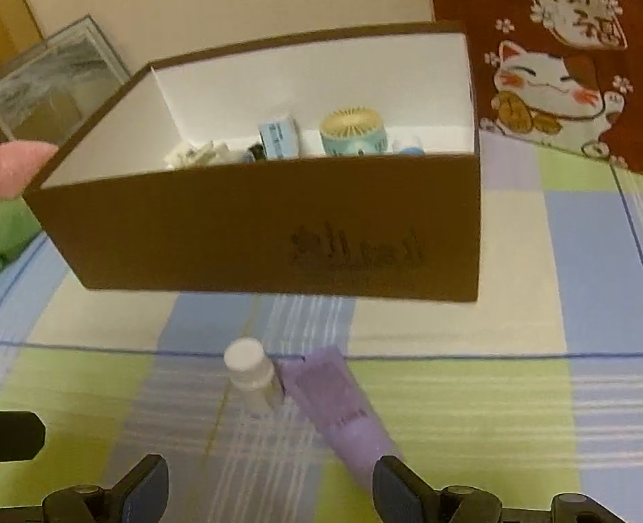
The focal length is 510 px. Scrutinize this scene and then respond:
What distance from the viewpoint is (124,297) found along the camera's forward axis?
42.4cm

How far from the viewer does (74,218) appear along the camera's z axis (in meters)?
0.369

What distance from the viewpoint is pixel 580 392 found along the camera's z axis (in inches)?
11.02

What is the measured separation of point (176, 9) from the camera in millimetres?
641

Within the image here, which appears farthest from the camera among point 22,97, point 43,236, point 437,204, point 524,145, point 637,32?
point 22,97

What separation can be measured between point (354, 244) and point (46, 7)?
65.6 centimetres

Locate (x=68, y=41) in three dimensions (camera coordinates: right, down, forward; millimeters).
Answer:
(-343, -326, 621)

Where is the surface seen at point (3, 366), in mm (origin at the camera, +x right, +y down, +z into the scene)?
(-285, 86, 393)

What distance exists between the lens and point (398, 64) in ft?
1.570

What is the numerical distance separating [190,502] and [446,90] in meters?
0.429

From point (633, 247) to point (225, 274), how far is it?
321 millimetres

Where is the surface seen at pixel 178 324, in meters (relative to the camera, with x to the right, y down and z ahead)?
(-0.110, 0.047, 0.387)

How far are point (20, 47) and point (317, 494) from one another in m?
0.733

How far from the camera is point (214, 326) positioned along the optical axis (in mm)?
377

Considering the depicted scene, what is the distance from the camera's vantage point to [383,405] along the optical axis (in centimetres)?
30.2

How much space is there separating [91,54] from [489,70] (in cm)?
52.8

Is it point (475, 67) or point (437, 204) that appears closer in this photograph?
point (437, 204)

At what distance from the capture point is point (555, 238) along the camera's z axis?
0.377m

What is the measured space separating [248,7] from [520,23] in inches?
14.66

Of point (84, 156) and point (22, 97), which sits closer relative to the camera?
point (84, 156)

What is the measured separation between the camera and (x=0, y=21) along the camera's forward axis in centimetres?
58.4

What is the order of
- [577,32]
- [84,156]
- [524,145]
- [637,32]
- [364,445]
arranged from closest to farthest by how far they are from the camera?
[364,445]
[637,32]
[577,32]
[84,156]
[524,145]
